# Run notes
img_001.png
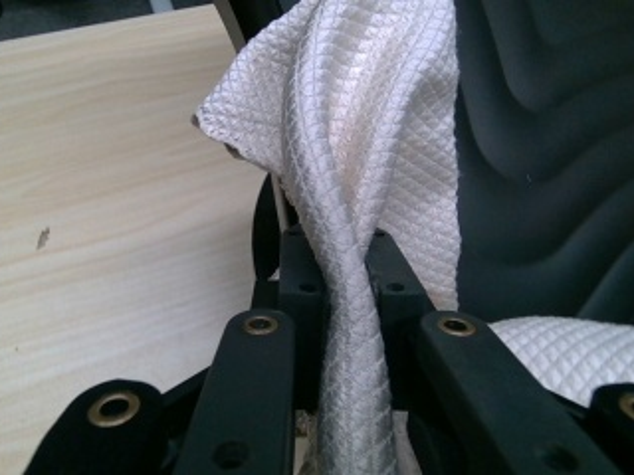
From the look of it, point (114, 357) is 0.228m from the camera.
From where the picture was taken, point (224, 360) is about 0.064m away.
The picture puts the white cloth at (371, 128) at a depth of 0.105m.
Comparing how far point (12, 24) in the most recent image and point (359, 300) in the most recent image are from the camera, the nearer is point (359, 300) in the most recent image.
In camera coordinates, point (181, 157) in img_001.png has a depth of 0.306m.
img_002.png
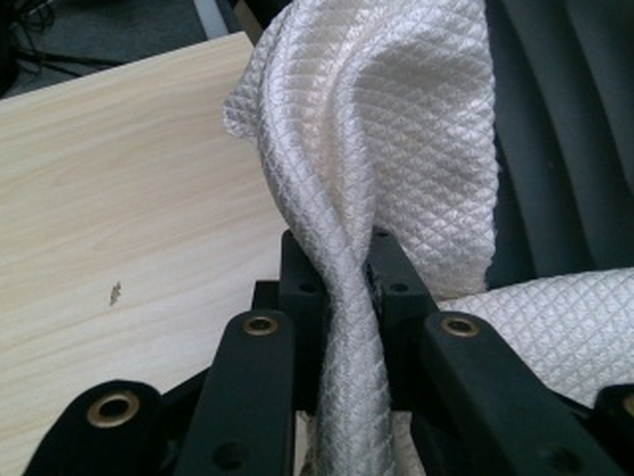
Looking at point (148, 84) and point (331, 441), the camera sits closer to point (331, 441).
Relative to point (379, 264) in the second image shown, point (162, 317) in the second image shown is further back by 0.170m.
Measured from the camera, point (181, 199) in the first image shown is 0.287m away.
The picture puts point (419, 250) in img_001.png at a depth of 0.137m.
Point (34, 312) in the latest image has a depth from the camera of 0.264m.
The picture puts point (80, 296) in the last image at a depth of 0.270m.
